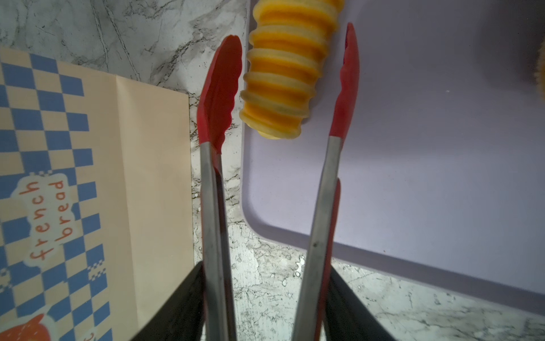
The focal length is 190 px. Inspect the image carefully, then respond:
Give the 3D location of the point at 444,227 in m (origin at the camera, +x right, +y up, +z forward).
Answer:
(0.139, -0.045, 0.148)

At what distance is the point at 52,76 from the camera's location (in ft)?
0.403

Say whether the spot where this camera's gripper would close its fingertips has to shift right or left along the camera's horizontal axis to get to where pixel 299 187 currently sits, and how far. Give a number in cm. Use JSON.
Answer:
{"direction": "right", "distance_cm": 3.3}

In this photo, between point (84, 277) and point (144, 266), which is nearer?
point (84, 277)

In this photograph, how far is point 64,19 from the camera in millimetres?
299

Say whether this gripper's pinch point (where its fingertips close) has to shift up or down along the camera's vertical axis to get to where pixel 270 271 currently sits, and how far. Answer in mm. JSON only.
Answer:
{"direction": "down", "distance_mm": 59}

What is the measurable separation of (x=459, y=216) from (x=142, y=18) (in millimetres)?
378

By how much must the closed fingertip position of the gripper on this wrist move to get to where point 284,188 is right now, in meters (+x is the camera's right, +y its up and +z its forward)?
(0.018, 0.030, 0.097)

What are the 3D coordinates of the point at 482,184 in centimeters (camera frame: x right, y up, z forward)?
(15.6, -1.3, 13.7)

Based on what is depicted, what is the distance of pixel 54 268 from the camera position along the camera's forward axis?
0.128m

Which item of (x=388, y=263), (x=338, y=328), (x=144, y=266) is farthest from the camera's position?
(x=144, y=266)

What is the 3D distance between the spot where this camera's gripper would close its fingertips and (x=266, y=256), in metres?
0.124

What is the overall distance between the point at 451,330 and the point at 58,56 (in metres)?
0.595

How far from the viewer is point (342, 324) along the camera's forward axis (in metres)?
0.061

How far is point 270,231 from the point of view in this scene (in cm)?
20.0

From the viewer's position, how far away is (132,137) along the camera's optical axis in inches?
6.77

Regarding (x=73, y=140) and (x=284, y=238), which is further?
(x=284, y=238)

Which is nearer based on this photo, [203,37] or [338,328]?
[338,328]

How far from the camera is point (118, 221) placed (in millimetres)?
165

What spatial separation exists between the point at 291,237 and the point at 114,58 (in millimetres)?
323

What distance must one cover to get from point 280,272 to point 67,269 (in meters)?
0.177

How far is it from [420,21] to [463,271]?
179mm

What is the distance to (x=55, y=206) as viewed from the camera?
4.97 inches

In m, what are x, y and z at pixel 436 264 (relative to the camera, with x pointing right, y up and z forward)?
(0.137, -0.073, 0.152)

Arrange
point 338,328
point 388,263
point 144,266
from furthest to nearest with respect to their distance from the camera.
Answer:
point 144,266
point 388,263
point 338,328

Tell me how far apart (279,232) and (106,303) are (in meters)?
0.159

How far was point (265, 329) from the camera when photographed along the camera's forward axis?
0.731ft
